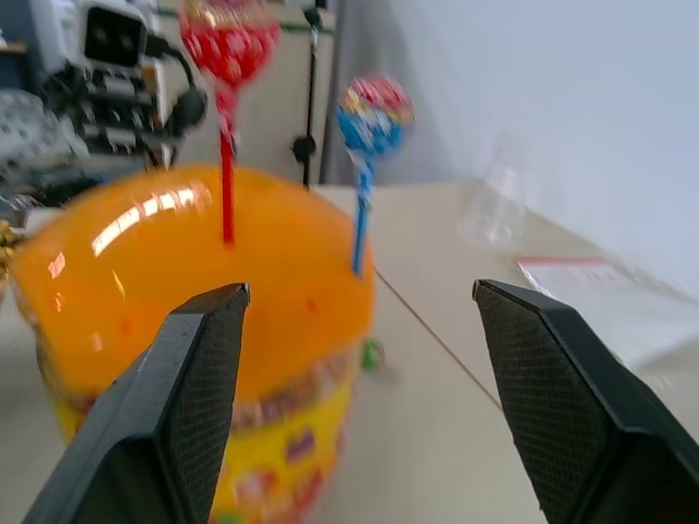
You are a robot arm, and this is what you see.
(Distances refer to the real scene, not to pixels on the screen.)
Pixel <288, 189> and pixel <588, 471>: distance?
It's about 0.170 m.
Estimate how far from the lens pixel <288, 189> is.
Its depth is about 0.206 m.
What's the spatial distance between pixel <259, 507> and pixel <509, 275>?
Straight line: 0.433 m.
